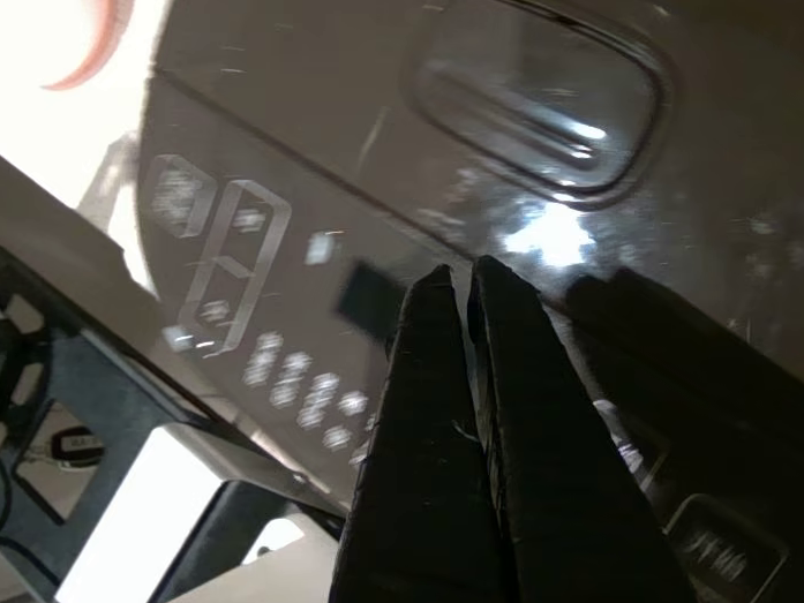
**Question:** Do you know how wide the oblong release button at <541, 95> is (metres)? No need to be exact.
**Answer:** 0.04

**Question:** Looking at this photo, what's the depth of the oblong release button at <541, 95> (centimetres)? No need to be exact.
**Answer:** 17

